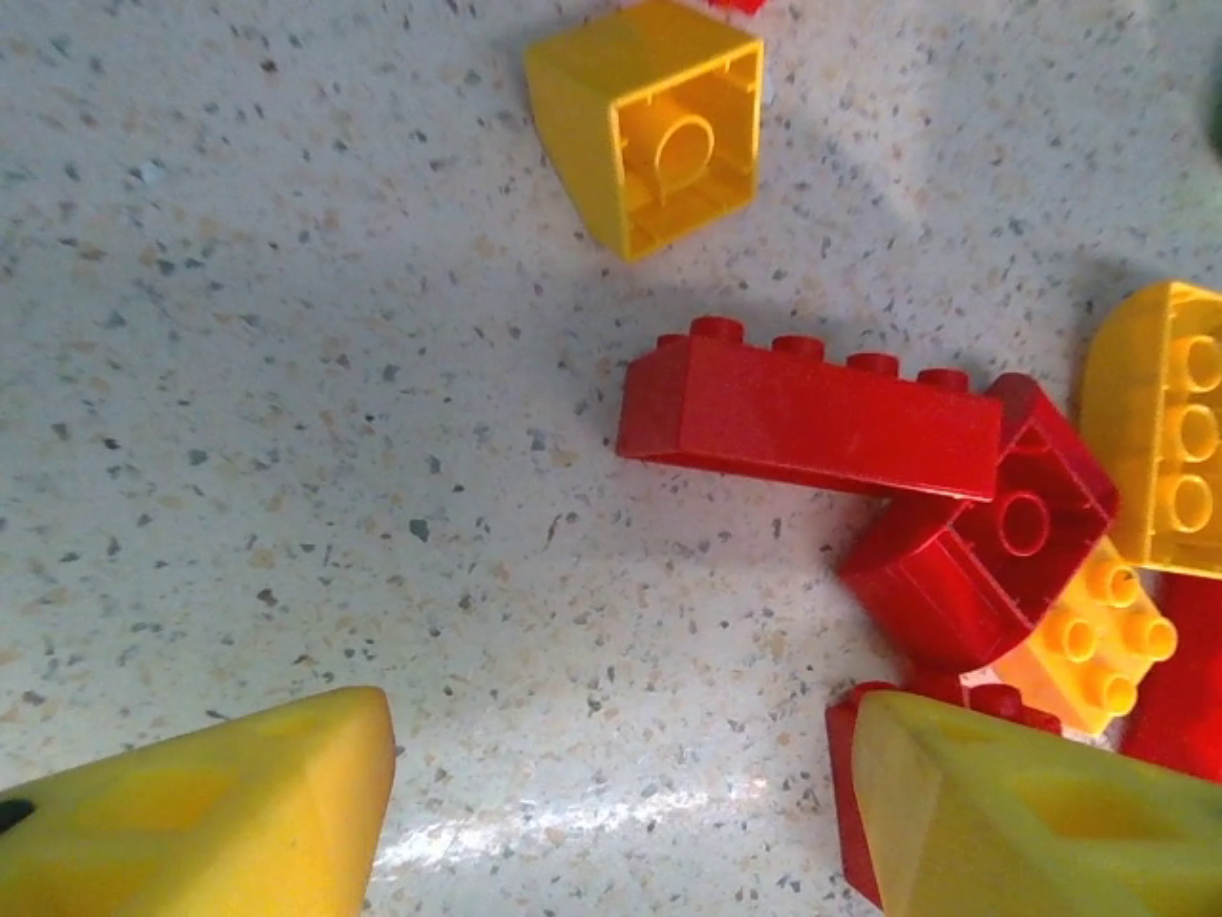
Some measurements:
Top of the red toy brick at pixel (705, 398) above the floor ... 3.1 centimeters
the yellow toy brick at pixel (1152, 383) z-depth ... 16.2 centimeters
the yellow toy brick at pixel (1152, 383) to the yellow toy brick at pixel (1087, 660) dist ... 6.2 centimeters
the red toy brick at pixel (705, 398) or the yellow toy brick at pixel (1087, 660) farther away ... the yellow toy brick
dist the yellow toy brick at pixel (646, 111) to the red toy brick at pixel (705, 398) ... 5.0 centimeters
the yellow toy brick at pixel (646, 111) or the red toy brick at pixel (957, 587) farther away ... the red toy brick
